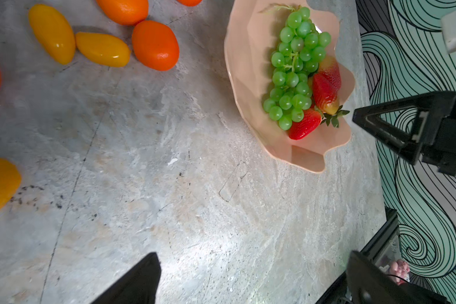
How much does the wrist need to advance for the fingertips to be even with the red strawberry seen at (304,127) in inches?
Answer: Approx. 7.8 in.
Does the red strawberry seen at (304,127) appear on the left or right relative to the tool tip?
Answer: Right.
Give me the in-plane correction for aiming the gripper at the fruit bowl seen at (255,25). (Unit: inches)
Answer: Right: 0.1 in, up: 4.2 in.
